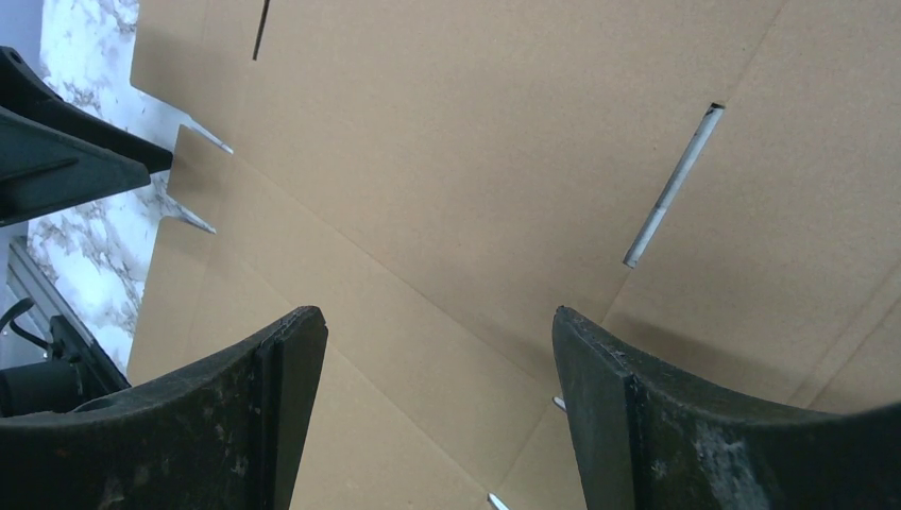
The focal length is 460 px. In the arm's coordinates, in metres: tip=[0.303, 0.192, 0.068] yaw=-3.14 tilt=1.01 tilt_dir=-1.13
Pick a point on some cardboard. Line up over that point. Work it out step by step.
Cardboard: pixel (458, 135)
Going straight down, the gripper lands at: (514, 302)
Offset right in the image ≈ -0.026 m
Offset up in the image ≈ 0.074 m
Image right, in the arm's axes = (cos(yaw), sin(yaw)) = (cos(-3.14), sin(-3.14)) = (-1.000, -0.002)
Image up, in the arm's axes = (-sin(yaw), cos(yaw)) = (0.002, -1.000)
Move = offset right · image right + offset up · image up = -0.026 · (-1.000, -0.002) + 0.074 · (0.002, -1.000) = (0.026, -0.074) m
Target = tip + move = (0.303, 0.192) + (0.026, -0.074) = (0.329, 0.118) m
Length of the move = √(0.026² + (-0.074)²) = 0.078 m
Lined up to begin with (within 0.02 m)? 0.078 ≥ 0.02, so no
